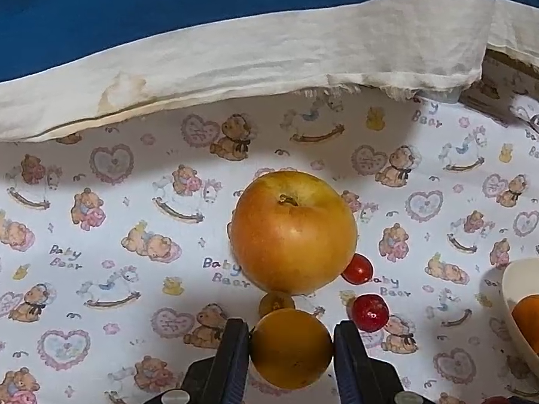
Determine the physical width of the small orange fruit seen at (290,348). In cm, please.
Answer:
2.8 cm
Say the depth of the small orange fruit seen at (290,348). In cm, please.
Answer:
11.6 cm
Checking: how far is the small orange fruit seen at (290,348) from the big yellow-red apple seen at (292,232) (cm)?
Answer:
11.1 cm
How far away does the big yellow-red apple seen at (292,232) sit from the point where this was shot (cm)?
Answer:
22.0 cm
